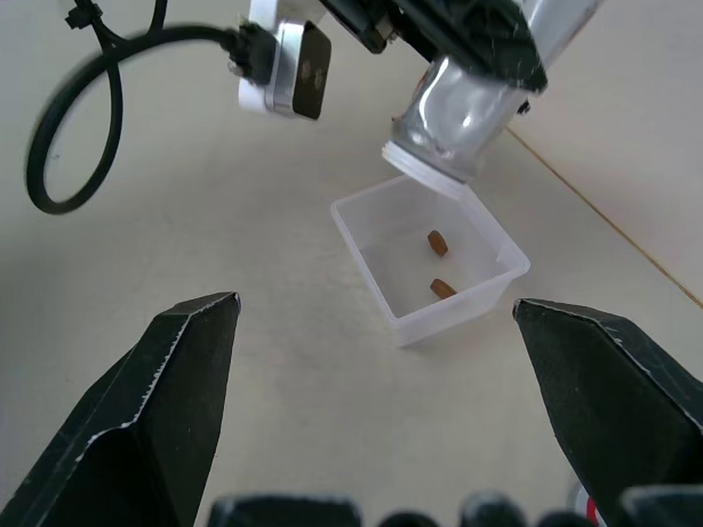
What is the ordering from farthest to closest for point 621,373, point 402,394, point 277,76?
point 402,394
point 277,76
point 621,373

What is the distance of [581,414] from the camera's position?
7.9cm

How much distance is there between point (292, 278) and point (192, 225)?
8.9 cm

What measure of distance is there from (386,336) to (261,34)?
0.556 feet

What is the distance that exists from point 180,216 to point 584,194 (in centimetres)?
28.9

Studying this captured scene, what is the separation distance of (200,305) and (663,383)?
0.248 feet

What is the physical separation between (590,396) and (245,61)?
0.157 meters

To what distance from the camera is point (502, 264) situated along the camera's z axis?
25.3 centimetres

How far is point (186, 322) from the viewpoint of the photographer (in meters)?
0.074

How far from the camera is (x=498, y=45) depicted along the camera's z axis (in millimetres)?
151

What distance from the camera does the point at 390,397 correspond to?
9.53 inches

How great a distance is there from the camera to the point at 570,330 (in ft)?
0.267

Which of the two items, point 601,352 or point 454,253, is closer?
point 601,352

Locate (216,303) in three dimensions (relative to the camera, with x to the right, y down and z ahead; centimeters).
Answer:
(-2.6, 0.8, 8.7)

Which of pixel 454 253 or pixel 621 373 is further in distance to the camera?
pixel 454 253

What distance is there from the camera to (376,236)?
0.302 meters

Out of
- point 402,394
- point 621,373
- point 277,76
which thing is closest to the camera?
point 621,373

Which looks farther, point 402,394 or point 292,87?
point 402,394

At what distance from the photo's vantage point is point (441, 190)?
194 mm

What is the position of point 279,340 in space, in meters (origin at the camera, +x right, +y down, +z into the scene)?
(-0.042, 0.045, 0.265)

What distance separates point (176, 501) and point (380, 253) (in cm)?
24.1

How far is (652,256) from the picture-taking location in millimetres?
285

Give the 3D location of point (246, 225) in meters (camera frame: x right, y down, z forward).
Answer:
(-0.074, -0.027, 0.318)
